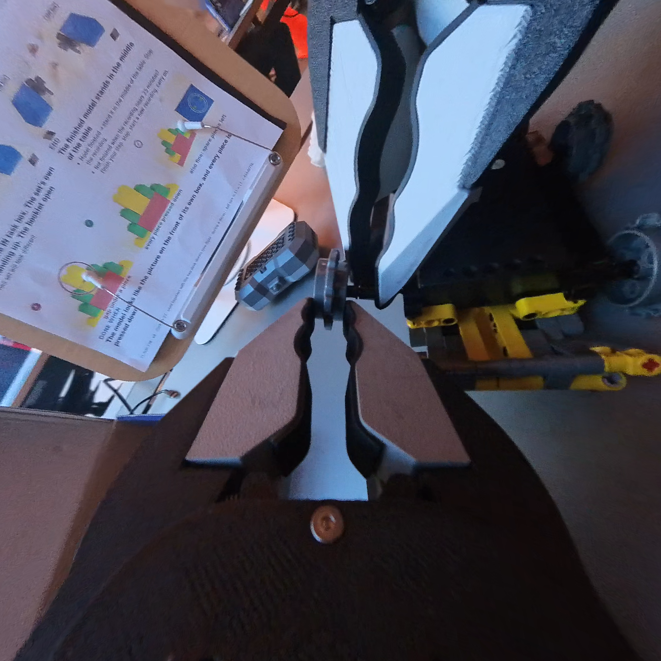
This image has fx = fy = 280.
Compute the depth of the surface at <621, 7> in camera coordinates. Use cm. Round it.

19 centimetres

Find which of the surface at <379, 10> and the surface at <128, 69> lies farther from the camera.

the surface at <128, 69>

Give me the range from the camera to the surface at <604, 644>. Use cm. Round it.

4 centimetres

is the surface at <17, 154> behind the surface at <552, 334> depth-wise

yes

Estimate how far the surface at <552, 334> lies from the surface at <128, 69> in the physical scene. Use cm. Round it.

39 centimetres

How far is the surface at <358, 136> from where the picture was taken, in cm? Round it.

11 centimetres

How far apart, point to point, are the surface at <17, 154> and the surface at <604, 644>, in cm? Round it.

41 centimetres

